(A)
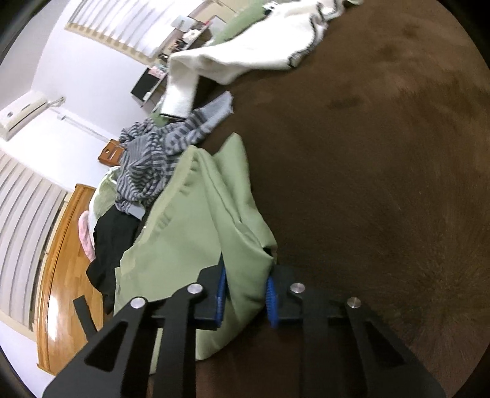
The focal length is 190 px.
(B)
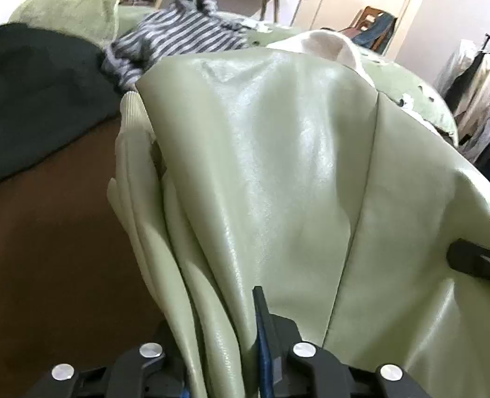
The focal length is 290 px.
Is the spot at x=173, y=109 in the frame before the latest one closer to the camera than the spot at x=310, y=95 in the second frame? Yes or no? no
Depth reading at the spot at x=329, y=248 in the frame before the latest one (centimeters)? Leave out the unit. 11.7
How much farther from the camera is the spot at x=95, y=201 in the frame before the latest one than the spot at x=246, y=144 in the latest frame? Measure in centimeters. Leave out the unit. 54.8
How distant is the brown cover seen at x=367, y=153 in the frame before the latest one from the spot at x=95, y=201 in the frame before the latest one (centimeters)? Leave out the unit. 97.4
